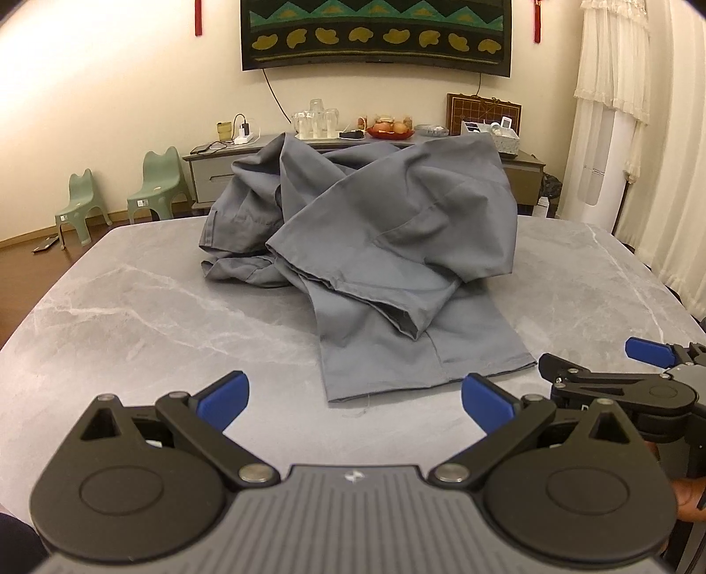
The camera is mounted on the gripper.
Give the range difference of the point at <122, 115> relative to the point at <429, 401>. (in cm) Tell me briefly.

Approximately 114.3 cm.

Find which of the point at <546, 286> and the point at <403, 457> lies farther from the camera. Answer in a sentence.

It's the point at <546, 286>.

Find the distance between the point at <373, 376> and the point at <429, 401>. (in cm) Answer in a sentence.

The distance is about 6.0 cm.

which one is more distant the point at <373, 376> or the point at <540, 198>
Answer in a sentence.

The more distant is the point at <540, 198>.

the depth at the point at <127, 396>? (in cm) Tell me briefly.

Maybe 29.2 cm.

